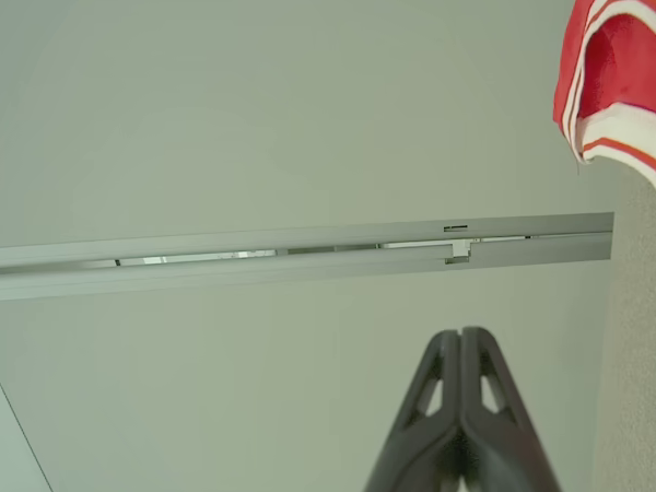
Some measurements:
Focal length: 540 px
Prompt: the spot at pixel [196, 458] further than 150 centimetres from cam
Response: no

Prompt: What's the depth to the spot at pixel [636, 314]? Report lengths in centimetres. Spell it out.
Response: twenty-six centimetres

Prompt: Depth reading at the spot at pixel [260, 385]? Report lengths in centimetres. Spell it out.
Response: sixty-eight centimetres

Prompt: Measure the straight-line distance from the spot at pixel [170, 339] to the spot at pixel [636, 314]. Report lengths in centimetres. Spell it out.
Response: fifty-five centimetres

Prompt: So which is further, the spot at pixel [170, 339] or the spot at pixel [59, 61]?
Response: the spot at pixel [170, 339]

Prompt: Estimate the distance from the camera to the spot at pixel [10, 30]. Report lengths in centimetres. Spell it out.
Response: fifty-nine centimetres

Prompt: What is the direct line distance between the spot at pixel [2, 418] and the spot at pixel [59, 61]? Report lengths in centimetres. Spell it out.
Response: forty-seven centimetres

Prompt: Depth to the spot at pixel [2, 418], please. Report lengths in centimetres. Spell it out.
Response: seventy-six centimetres

